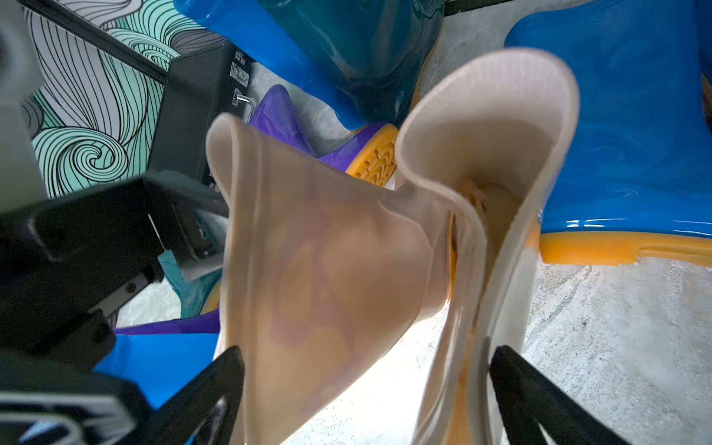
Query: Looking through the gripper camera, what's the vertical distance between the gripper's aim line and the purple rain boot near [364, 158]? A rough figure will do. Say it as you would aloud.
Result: up by six millimetres
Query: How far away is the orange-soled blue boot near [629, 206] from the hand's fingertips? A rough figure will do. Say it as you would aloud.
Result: two hundred seventy-one millimetres
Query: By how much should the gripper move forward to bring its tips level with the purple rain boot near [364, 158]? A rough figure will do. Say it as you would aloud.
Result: two hundred seventy-seven millimetres
